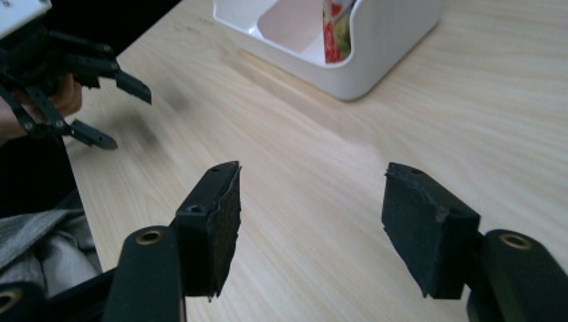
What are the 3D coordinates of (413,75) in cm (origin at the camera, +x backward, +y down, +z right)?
(-24.8, -7.3, 11.1)

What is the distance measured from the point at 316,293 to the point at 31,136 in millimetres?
290

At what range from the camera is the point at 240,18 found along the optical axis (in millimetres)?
371

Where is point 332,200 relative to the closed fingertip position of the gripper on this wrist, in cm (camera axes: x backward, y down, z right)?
(-10.7, 2.3, 2.8)

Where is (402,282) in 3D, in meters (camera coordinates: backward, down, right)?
(-0.174, 0.073, 0.071)

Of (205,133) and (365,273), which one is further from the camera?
(205,133)

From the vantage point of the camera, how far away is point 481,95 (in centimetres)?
21.4

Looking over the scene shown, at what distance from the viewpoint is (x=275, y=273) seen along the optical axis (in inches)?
8.18

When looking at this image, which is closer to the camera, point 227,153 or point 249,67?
point 227,153

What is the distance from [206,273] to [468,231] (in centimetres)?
6.3

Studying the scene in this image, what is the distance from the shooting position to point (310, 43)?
12.63 inches

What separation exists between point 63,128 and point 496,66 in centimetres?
37.5

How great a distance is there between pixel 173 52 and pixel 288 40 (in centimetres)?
23.8

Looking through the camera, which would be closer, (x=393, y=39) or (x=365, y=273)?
(x=365, y=273)

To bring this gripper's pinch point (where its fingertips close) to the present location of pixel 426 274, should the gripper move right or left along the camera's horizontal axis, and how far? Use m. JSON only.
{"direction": "right", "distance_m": 0.028}

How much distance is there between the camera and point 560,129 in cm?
18.2

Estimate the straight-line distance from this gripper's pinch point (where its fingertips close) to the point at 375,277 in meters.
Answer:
0.107

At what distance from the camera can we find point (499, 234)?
66 millimetres

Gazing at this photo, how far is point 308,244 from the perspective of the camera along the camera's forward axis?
0.685 ft

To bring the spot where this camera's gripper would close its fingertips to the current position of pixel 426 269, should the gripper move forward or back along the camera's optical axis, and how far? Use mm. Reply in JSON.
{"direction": "back", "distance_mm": 39}

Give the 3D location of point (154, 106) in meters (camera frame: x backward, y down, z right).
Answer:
(-0.393, -0.073, -0.175)

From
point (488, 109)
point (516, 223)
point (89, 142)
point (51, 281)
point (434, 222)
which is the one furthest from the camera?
point (51, 281)

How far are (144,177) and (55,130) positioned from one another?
0.092 meters

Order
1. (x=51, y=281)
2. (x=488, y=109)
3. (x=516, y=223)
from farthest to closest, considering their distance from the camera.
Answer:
(x=51, y=281) > (x=488, y=109) > (x=516, y=223)

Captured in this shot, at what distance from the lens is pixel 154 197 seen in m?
0.299

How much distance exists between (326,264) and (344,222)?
0.032m

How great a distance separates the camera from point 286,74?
31.6cm
